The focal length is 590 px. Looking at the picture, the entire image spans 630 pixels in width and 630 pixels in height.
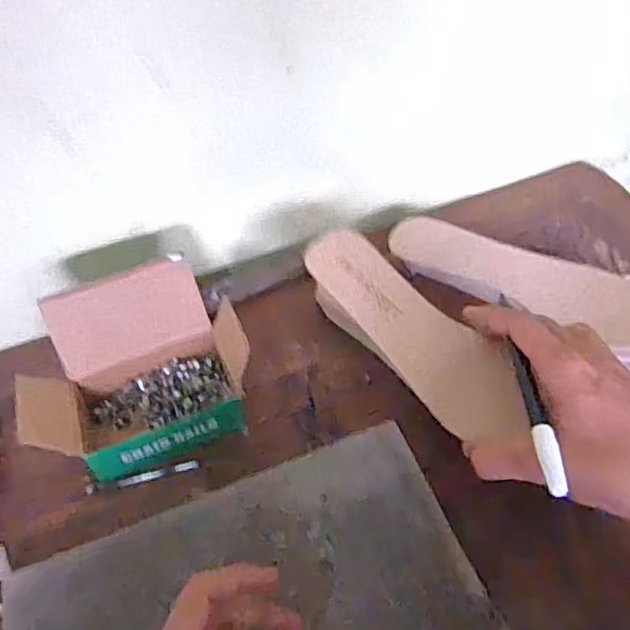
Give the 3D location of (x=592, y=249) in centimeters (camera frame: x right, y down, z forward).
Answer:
(26.3, -6.3, 58.3)

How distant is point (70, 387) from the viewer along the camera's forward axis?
45.4 cm

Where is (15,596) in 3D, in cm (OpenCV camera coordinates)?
(-19.6, 18.4, 38.8)

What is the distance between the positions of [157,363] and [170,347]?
17mm

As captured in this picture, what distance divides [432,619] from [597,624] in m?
0.112

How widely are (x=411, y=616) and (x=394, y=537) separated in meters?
0.048

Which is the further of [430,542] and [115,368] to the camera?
[115,368]

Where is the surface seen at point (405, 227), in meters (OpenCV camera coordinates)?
(0.085, -0.082, 0.561)

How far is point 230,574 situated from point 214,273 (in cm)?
32.7

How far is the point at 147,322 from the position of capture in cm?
48.4

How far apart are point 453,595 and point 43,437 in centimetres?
29.1

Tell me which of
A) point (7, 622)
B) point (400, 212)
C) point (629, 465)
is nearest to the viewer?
point (629, 465)

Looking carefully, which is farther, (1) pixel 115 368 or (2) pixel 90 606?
(1) pixel 115 368

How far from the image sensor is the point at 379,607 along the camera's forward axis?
38.5 cm

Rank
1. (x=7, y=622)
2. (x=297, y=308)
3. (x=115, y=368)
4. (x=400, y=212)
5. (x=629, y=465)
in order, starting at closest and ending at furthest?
(x=629, y=465), (x=7, y=622), (x=115, y=368), (x=297, y=308), (x=400, y=212)

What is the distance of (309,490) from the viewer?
437mm

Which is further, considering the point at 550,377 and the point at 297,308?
the point at 297,308

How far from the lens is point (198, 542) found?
41.5 centimetres

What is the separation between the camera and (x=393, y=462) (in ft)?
1.445

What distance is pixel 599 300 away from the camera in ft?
1.669

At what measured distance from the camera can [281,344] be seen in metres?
0.518

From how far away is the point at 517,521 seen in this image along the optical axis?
0.434m

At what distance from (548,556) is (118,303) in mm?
363
